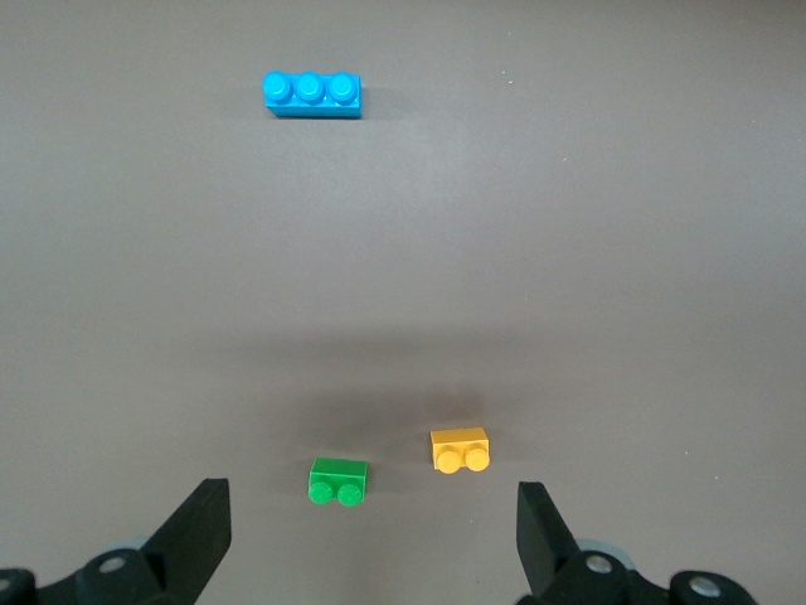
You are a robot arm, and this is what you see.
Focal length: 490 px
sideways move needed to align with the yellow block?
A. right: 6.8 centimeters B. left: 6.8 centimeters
A.
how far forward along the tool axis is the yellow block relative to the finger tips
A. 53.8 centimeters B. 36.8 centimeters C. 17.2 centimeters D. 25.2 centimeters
B.
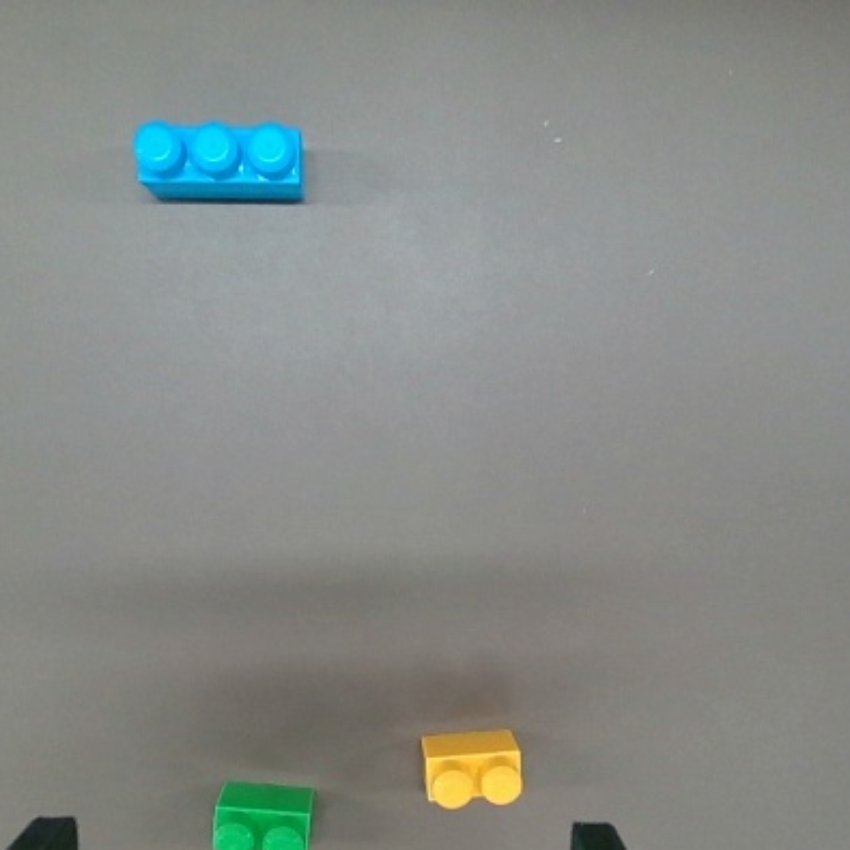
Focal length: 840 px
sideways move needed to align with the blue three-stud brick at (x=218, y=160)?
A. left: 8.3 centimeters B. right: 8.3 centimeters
A.
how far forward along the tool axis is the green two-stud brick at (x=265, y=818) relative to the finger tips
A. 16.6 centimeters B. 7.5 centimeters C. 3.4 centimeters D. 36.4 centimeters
D.
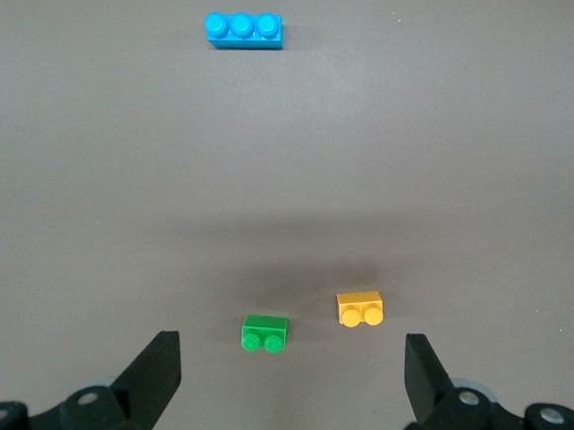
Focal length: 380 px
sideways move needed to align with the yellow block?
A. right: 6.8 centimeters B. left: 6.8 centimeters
A.
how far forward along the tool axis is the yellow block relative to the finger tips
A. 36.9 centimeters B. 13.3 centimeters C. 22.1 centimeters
A.
